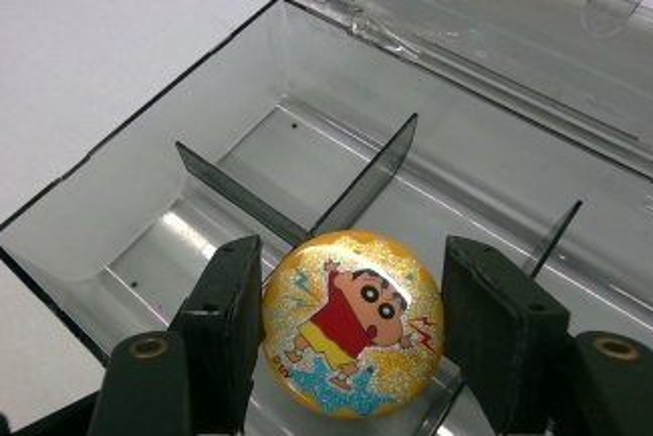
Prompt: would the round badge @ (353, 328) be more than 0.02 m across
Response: Yes

